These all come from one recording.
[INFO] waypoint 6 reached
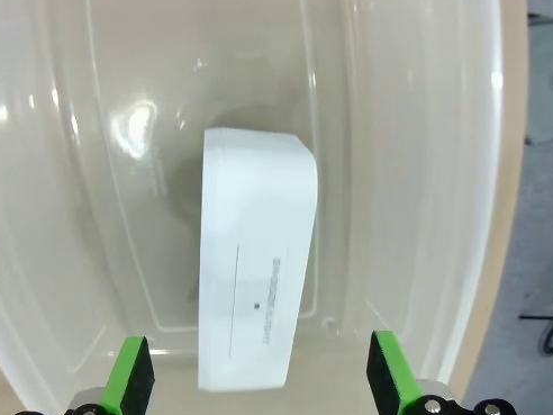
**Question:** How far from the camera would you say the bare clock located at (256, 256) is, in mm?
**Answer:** 179

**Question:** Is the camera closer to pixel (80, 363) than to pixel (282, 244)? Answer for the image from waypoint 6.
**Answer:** nope

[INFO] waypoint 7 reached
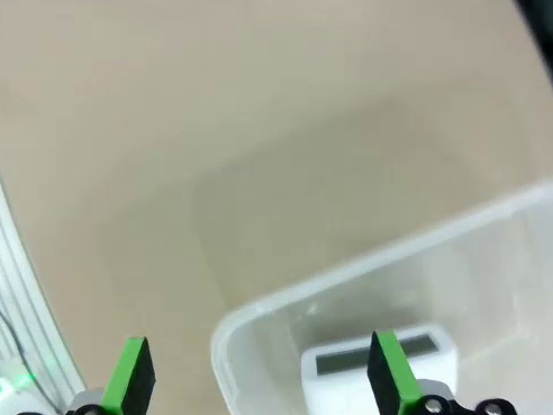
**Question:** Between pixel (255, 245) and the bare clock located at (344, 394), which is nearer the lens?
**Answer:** bare clock located at (344, 394)

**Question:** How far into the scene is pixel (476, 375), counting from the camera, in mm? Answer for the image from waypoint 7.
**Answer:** 375

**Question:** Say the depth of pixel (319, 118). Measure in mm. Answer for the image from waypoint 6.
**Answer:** 227

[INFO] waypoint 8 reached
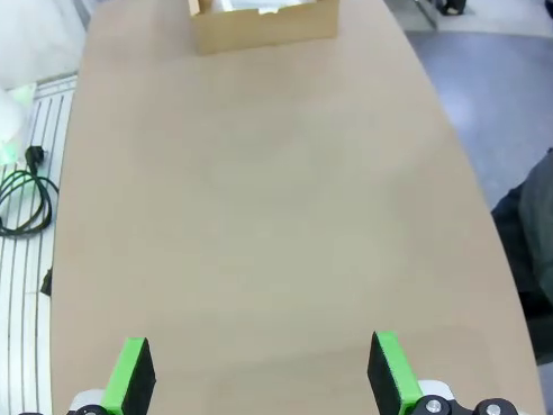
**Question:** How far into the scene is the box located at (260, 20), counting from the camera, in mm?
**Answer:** 621

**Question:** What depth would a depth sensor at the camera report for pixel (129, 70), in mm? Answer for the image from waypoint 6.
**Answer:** 205

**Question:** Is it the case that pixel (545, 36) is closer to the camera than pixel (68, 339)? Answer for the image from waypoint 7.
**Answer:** nope

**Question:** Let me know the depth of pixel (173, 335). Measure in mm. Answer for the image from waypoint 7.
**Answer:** 392

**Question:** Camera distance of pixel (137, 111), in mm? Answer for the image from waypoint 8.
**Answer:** 610

